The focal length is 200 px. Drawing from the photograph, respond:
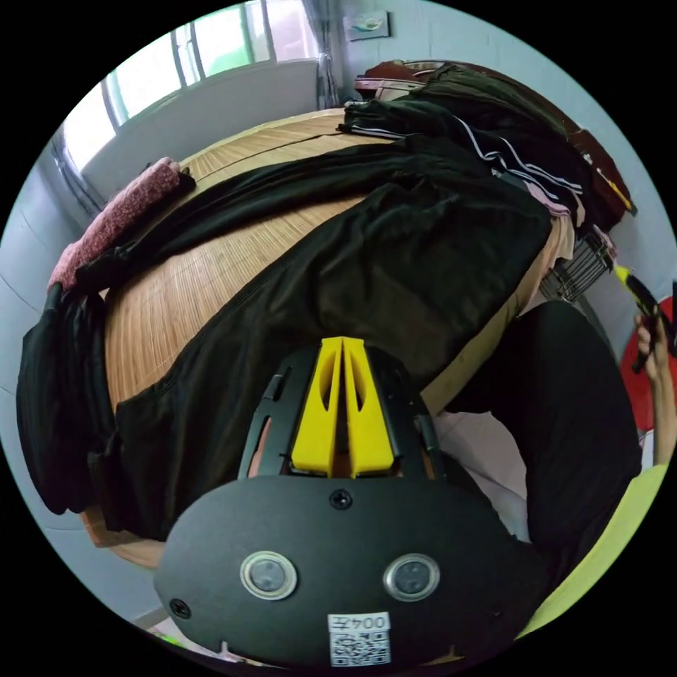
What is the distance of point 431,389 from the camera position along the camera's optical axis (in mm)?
178

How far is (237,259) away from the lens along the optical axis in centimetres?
24.3

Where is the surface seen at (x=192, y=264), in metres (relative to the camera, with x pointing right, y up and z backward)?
(-0.238, 0.130, -0.251)

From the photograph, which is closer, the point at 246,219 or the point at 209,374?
the point at 209,374

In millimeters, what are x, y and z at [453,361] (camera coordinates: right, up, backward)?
(114, -16, -182)

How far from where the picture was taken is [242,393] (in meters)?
0.168

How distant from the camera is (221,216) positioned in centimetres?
27.6

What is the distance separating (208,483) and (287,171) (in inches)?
20.02

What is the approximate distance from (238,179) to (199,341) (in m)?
0.371

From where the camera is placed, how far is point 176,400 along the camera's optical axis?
16.6cm

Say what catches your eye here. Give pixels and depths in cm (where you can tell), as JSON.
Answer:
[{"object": "black pants", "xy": [338, 282], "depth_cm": 20.3}, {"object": "pink rolled blanket", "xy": [120, 211]}]

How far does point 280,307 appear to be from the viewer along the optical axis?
19.2 centimetres

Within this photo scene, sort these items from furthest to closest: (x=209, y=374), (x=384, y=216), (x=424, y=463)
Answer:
(x=384, y=216), (x=209, y=374), (x=424, y=463)

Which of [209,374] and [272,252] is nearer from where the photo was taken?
[209,374]

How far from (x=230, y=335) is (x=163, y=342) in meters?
0.125

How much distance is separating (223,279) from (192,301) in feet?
0.176

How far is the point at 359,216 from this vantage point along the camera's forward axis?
24.0 centimetres

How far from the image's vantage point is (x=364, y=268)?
20.8 centimetres
